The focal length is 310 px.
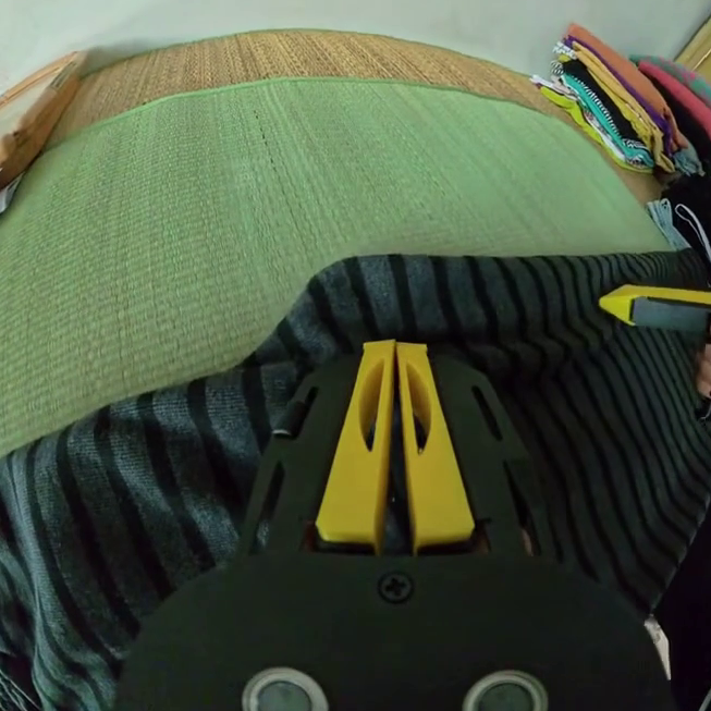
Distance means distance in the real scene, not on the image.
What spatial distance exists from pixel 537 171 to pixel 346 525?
487 millimetres

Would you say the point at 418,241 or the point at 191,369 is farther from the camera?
the point at 418,241

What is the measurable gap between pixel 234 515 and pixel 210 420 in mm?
47

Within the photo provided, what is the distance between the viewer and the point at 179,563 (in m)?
0.115

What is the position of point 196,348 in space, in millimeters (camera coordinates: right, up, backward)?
(-102, 4, -183)

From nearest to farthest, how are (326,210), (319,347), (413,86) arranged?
(319,347)
(326,210)
(413,86)

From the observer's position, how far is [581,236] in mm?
306

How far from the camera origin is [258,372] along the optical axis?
0.478 feet

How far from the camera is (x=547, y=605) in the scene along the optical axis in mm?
37

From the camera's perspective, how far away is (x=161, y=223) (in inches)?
8.27

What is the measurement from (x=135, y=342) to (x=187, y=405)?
3.40 inches

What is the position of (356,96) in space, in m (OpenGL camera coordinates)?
(-0.011, 0.344, -0.323)

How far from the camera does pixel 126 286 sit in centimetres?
18.8

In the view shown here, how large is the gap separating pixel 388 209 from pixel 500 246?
0.114 metres

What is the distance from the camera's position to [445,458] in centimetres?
7.5

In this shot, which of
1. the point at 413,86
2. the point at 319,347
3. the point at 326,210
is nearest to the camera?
the point at 319,347

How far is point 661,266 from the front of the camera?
272mm

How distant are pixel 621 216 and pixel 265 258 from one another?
57.2cm

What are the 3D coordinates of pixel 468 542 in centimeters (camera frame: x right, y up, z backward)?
(2.5, -4.3, -5.9)

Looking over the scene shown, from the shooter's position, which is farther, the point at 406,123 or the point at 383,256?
the point at 406,123

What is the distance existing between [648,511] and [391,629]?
28.3 cm

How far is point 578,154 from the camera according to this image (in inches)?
16.61

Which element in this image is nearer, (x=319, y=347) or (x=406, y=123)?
(x=319, y=347)
